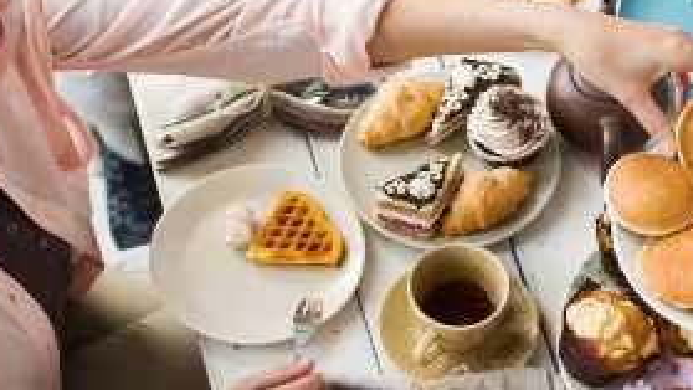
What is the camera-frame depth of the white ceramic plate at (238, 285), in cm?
172.1
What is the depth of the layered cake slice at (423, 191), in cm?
171.7
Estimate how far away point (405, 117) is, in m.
1.79
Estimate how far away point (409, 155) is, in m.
1.77
